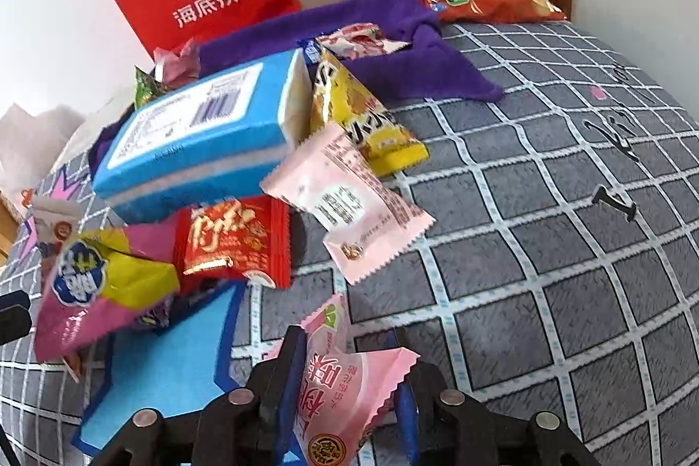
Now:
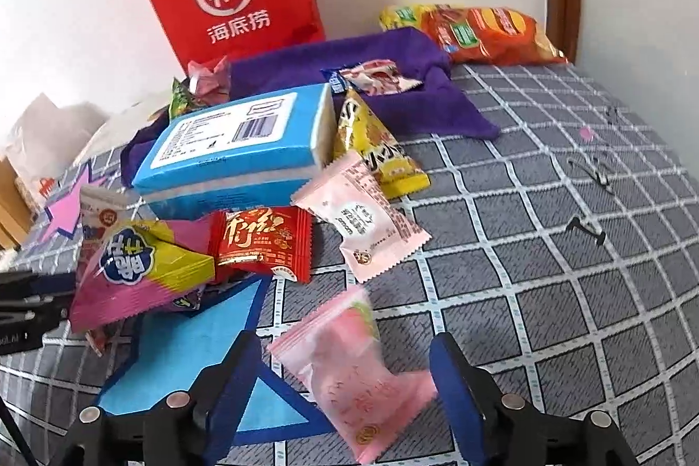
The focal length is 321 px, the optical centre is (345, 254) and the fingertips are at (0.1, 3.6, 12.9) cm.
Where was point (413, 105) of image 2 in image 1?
[400, 66]
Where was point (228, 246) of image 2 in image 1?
[193, 251]
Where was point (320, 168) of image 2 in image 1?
[293, 146]
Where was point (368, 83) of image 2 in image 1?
[348, 48]
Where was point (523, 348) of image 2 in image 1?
[555, 355]
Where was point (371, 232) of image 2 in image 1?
[361, 219]
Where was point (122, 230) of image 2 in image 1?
[73, 244]
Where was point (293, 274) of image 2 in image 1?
[269, 279]
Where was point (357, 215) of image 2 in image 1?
[342, 200]
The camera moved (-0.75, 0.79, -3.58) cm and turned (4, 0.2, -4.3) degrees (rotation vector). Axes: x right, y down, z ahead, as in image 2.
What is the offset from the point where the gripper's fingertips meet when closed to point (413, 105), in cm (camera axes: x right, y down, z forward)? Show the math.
Same point in image 1: (400, 66)
Lens distortion: too large to triangulate
Depth by eye ≈ 24.1 cm
Right of the camera ≈ 5.6 cm
Down from the camera ≈ -12.3 cm
Offset = (right, down, depth) - fingertips = (5.6, -12.3, 24.1) - (0.1, 3.6, 12.9) = (5.5, -15.9, 11.2) cm
Between the fingers? no
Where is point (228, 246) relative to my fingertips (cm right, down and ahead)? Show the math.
Same point in image 1: (193, 251)
Lens distortion: too large to triangulate
Depth by eye ≈ 19.2 cm
Right of the camera ≈ -7.4 cm
Down from the camera ≈ -0.5 cm
Offset = (right, down, depth) - fingertips = (-7.4, -0.5, 19.2) - (0.1, 3.6, 12.9) = (-7.5, -4.1, 6.3) cm
Between the fingers? no
